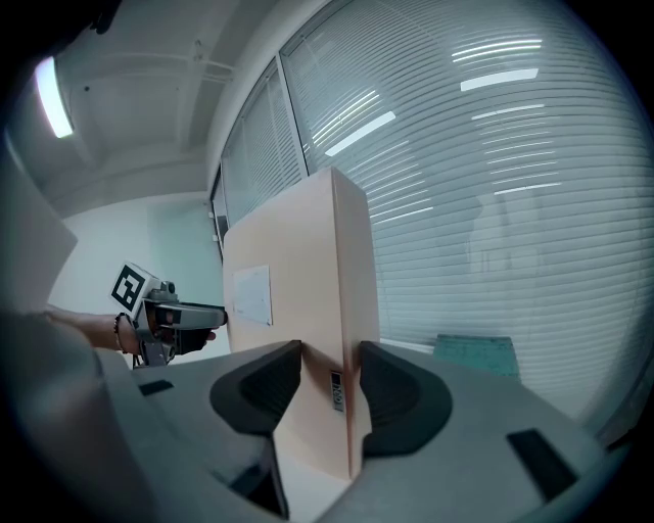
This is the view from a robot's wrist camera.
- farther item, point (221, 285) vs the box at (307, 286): point (221, 285)
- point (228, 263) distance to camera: 15.8 centimeters
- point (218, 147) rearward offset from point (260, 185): 50.1 centimeters
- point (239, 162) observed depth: 92.3 centimeters
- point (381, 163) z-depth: 33.8 centimeters
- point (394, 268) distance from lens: 37.6 centimeters
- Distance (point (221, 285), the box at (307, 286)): 230.7 centimeters
